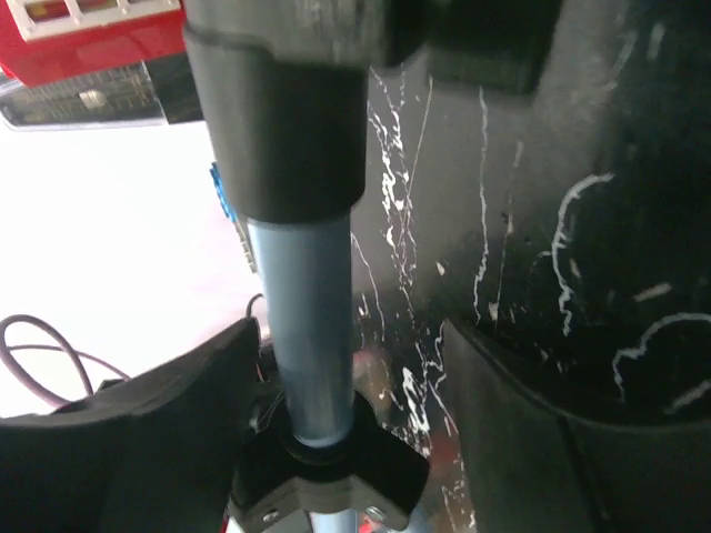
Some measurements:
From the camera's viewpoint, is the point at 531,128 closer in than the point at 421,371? yes
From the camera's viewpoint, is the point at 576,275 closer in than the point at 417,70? yes
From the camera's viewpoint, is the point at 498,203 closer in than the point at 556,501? no
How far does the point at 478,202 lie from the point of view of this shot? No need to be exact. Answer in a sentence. The estimated depth of the point at 478,202 from the camera is 109 millimeters.
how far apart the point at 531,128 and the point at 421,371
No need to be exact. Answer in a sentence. In the real scene, the point at 531,128 and the point at 421,371 are separated by 141 millimeters, point to point.
